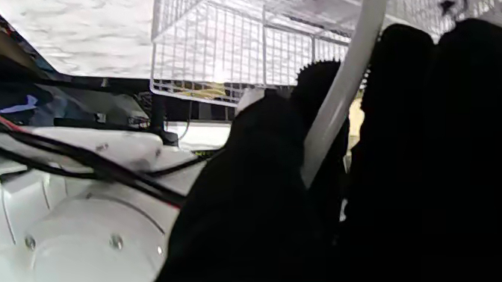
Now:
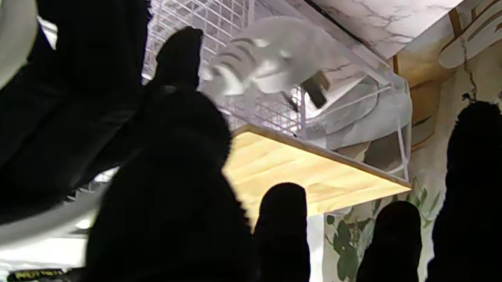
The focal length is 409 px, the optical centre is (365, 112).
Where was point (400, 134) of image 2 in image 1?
out of view
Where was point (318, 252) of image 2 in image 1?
hidden
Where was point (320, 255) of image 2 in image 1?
hidden
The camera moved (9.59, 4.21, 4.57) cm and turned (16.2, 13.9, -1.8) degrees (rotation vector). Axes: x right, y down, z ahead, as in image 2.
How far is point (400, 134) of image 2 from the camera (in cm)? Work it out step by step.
In image 1: out of view, so can't triangulate
Estimated depth: about 94.5 cm
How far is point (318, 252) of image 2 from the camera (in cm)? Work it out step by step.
In image 1: hidden, so can't triangulate
Estimated depth: about 100.8 cm
